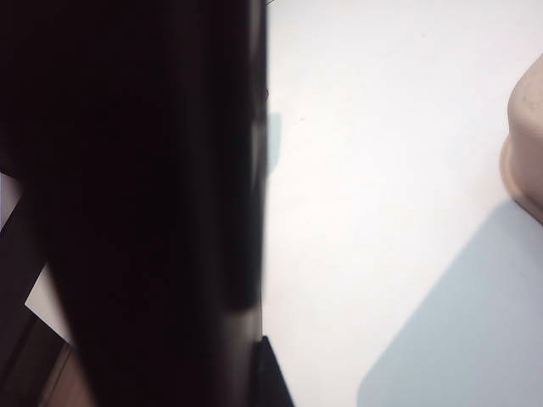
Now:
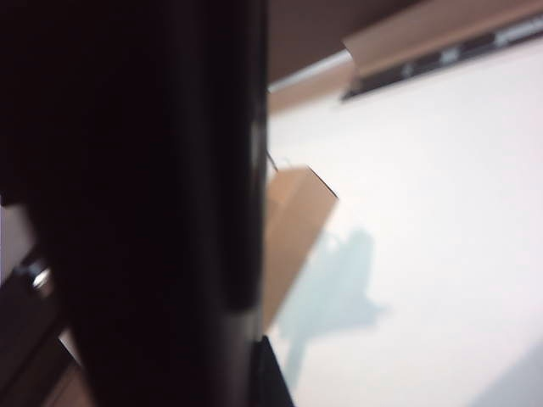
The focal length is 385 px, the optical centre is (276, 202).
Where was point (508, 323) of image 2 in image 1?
[438, 158]
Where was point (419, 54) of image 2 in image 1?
out of view
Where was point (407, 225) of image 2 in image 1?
[338, 97]
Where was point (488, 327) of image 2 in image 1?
[418, 168]
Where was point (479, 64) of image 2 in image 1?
out of view
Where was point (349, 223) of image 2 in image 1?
[283, 114]
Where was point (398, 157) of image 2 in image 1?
[326, 34]
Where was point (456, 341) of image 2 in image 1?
[388, 191]
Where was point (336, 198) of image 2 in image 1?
[269, 94]
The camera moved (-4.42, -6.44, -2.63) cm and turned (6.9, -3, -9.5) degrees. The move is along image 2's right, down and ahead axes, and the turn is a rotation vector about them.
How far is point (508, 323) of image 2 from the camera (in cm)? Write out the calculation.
Same point in image 1: (438, 158)
Lens distortion: small
Corrected for the turn = (438, 158) rotated by (-6.9, 3, 9.5) degrees = (463, 233)
Shift in y = 233 − 323 = -90 px
Pixels from centre = 233 − 202 = 31 px
Depth = (focal length × move down − pixels from centre × move ahead) / shift = (385 × (-6.44) − 31 × (-2.63)) / (-90) = (-2479.4 − (-81.53)) / (-90) = -2397.87 / (-90) = 26.6 cm
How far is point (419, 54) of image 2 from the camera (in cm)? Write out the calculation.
Same point in image 1: out of view, so can't triangulate
Depth ≈ 58.5 cm
